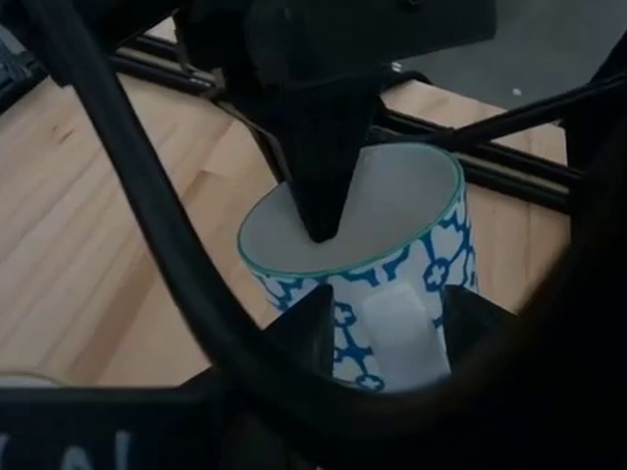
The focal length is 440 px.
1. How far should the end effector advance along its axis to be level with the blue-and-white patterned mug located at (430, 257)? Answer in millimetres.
Looks like 39 millimetres.
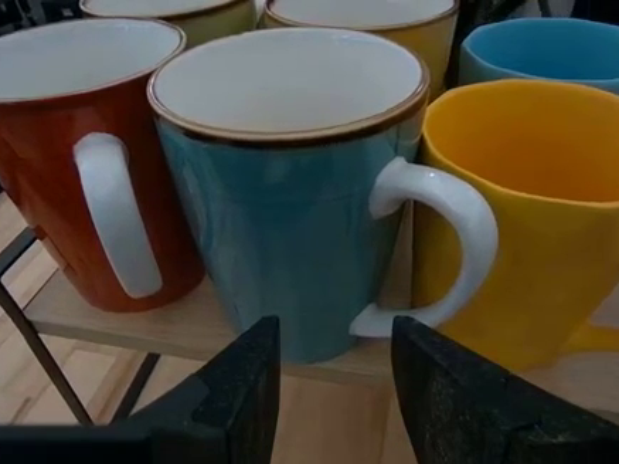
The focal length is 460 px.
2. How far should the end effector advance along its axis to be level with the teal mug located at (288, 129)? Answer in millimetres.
Looks like 33 millimetres.
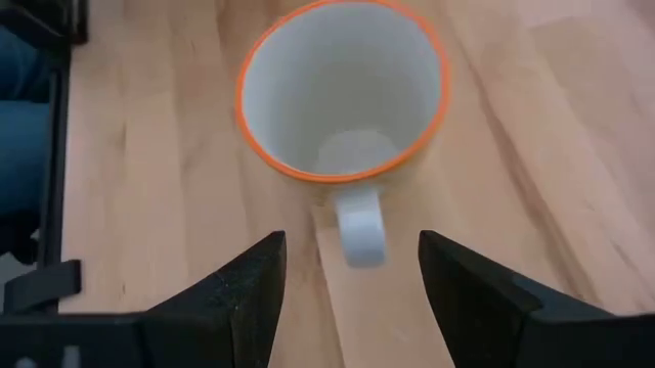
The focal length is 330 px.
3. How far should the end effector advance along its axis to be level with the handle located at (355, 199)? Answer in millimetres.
Looks like 23 millimetres.
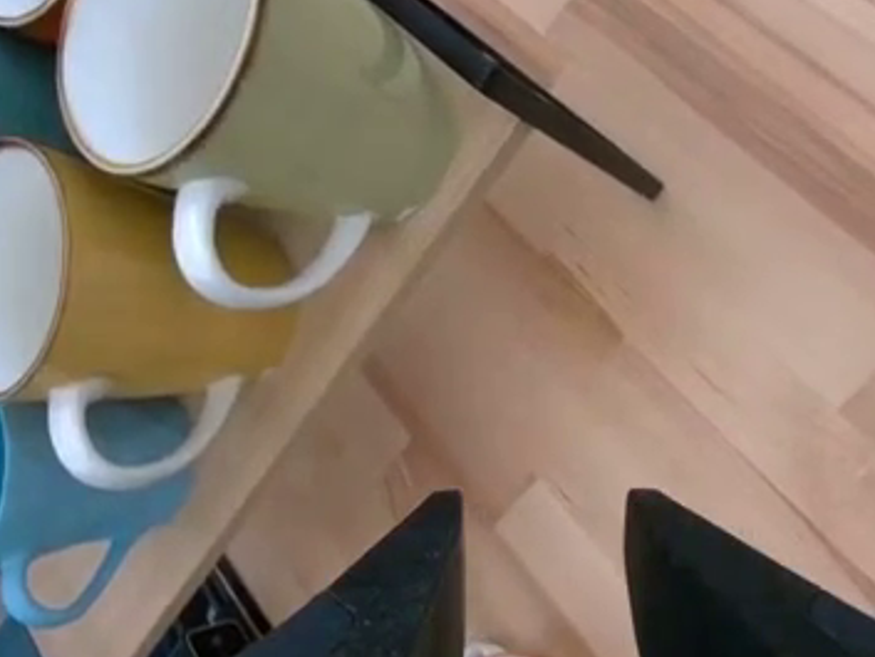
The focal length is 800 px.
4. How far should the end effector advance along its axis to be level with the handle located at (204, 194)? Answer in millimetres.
Looks like 174 millimetres.
